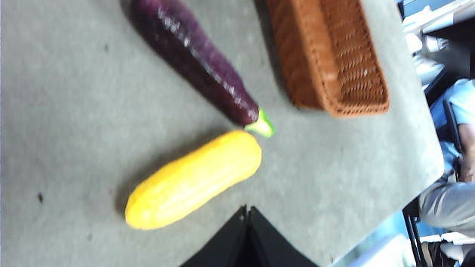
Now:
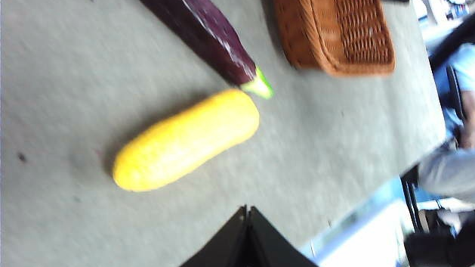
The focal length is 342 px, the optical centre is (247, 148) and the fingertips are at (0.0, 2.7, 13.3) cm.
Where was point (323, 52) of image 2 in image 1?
[324, 93]
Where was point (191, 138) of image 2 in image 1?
[198, 177]
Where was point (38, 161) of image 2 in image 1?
[55, 201]
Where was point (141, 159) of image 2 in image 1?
[151, 198]
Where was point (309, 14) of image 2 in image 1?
[312, 60]
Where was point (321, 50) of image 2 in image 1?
[322, 92]
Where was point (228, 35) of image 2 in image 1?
[232, 79]
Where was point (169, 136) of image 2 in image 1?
[177, 176]
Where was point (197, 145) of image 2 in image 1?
[203, 184]
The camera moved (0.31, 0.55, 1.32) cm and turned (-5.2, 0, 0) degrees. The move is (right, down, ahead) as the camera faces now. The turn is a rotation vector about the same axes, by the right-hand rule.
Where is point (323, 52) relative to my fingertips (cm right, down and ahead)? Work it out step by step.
Match in image 1: (324, 93)
Lens distortion: small, but the shift is too small to rely on once the turn is undone
Depth by eye ≈ 34.6 cm
Right of the camera = (x - centre x) * depth / focal length = (323 - 247) * 34.6 / 342 = 7.7 cm
Down from the camera = (y - centre y) * depth / focal length = (52 - 148) * 34.6 / 342 = -9.7 cm
Offset = (right, down, depth) - fingertips = (7.7, -9.7, 34.6) - (0.0, 2.7, 13.3) = (7.7, -12.4, 21.3) cm
Is that point where the fingertips would close? no
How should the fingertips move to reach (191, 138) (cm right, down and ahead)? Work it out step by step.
Match in image 1: (198, 177)
Lens distortion: small
Without the rotation = (198, 177) rotated by (5.2, 0, 0) degrees = (198, 146)
Parallax in y = 146 - 138 = 8 px, too small to triangulate
Depth by eye ≈ 24.4 cm
Right of the camera = (x - centre x) * depth / focal length = (191 - 247) * 24.4 / 342 = -4.0 cm
Down from the camera = (y - centre y) * depth / focal length = (138 - 148) * 24.4 / 342 = -0.7 cm
Offset = (right, down, depth) - fingertips = (-4.0, -0.7, 24.4) - (0.0, 2.7, 13.3) = (-4.0, -3.4, 11.1) cm
Is that point where the fingertips would close? no
